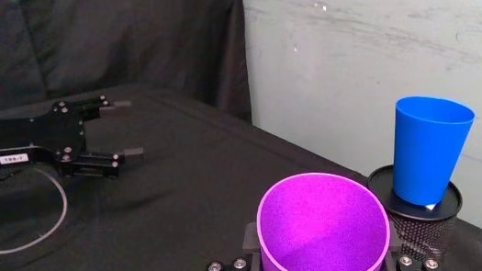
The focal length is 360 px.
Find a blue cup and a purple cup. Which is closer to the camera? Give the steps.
Blue cup: pixel (433, 126), depth ≈ 27.7 cm
Purple cup: pixel (321, 217), depth ≈ 16.6 cm
Comparison: 16.6 < 27.7
Answer: purple cup
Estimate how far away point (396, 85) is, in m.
0.746
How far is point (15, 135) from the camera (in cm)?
34.7
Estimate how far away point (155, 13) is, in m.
0.815
